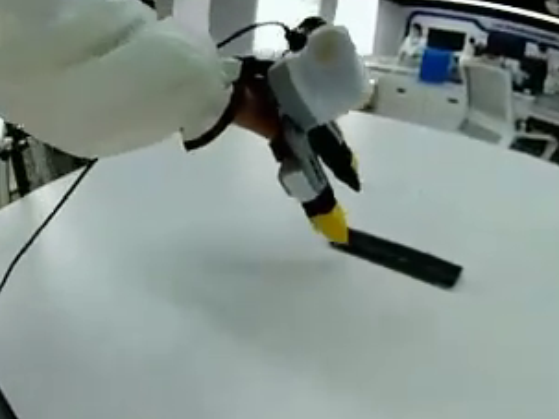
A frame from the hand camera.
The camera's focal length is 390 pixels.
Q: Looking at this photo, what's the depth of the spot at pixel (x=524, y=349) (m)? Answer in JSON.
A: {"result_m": 0.268}
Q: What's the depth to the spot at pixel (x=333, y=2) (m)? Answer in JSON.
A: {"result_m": 4.888}
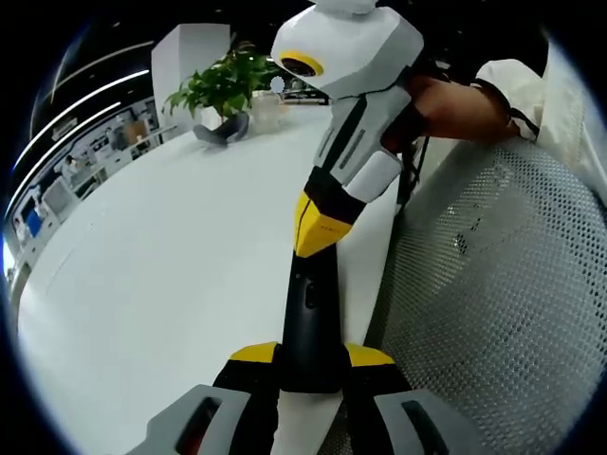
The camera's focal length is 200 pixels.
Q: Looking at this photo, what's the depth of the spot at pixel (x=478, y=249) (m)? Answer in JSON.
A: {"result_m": 0.109}
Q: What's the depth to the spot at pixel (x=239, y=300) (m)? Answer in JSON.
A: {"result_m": 0.153}
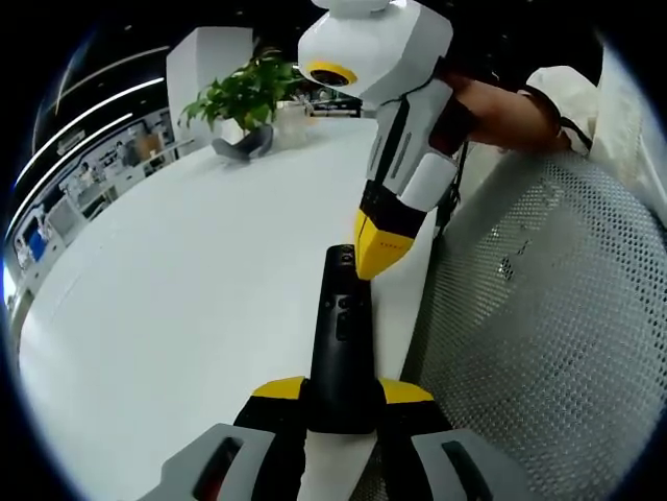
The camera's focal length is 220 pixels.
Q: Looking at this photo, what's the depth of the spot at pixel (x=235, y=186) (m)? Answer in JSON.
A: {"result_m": 0.361}
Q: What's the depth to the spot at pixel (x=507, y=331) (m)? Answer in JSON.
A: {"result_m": 0.107}
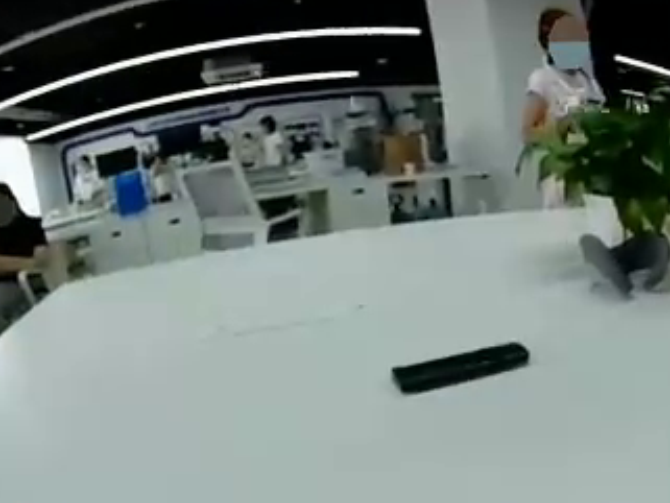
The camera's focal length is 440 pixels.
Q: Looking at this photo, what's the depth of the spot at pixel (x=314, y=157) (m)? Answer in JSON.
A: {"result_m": 3.433}
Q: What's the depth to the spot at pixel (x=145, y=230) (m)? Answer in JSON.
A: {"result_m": 2.495}
